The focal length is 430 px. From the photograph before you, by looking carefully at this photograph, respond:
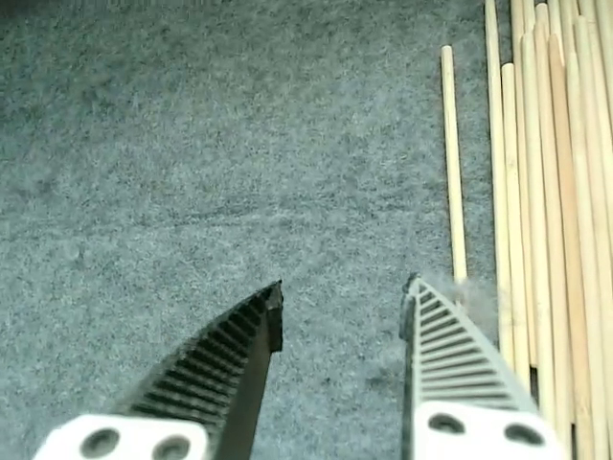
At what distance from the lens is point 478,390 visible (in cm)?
8.4

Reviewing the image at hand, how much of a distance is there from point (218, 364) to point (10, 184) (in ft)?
0.848

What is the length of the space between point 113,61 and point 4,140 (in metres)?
0.093

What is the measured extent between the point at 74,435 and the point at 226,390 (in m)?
0.028

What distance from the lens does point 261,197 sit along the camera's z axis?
0.232 meters

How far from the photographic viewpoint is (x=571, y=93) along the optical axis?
0.628 feet

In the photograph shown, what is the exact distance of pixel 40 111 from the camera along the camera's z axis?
0.287 meters

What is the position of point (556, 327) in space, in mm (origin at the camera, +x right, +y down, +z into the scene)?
(101, 39, 176)

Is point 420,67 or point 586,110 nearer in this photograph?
point 586,110

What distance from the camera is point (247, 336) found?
0.108 metres

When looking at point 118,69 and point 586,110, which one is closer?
point 586,110

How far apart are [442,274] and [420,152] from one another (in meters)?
0.061

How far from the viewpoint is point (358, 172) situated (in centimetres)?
22.0

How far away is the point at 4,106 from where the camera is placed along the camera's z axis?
297mm

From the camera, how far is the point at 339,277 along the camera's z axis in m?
0.211

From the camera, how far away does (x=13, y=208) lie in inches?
10.84

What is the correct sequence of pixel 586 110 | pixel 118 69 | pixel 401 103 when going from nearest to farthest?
pixel 586 110 < pixel 401 103 < pixel 118 69

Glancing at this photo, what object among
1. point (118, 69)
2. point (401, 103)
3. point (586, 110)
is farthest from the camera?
point (118, 69)

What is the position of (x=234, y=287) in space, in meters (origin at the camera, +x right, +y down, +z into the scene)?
(-0.037, 0.029, 0.225)

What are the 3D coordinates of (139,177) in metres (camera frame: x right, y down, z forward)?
(-0.098, -0.031, 0.255)

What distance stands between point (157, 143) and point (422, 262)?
16.6cm

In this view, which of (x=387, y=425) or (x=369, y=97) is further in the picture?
(x=369, y=97)

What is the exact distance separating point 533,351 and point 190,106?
21.8cm
